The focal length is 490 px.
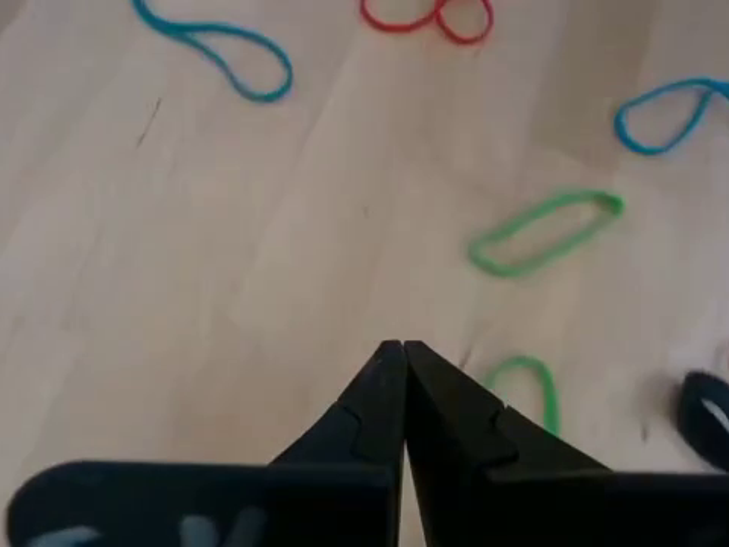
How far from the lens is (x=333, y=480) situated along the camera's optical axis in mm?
34

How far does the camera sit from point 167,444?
0.18 m

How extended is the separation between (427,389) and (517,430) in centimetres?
1.8

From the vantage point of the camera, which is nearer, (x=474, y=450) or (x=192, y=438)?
(x=474, y=450)

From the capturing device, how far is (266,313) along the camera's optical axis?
0.20 metres

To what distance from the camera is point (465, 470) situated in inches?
2.48

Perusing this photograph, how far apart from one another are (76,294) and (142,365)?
39mm

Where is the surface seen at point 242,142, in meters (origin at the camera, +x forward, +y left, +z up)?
(0.215, 0.054, 0.058)

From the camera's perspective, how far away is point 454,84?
9.52 inches

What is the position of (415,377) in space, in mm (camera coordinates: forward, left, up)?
(87, -9, -18)

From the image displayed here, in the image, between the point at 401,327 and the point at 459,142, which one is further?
the point at 459,142

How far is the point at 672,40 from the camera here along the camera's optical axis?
0.27 m

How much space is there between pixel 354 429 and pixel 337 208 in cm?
15.8

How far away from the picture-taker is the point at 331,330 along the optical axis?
203mm

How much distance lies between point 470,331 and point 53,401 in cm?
16.7

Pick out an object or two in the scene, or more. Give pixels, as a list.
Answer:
- green band [545,233]

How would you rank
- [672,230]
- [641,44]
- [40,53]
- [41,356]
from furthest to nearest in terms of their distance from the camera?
1. [641,44]
2. [672,230]
3. [40,53]
4. [41,356]

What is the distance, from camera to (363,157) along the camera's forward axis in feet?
0.73
